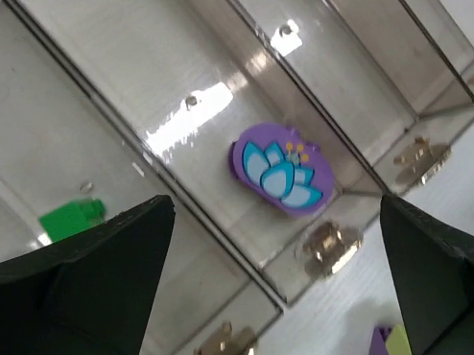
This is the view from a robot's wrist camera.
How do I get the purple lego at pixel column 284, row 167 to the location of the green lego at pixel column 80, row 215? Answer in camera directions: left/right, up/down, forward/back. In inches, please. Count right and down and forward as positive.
(-4.0, +0.9, -1.1)
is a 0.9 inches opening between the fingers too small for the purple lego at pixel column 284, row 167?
yes
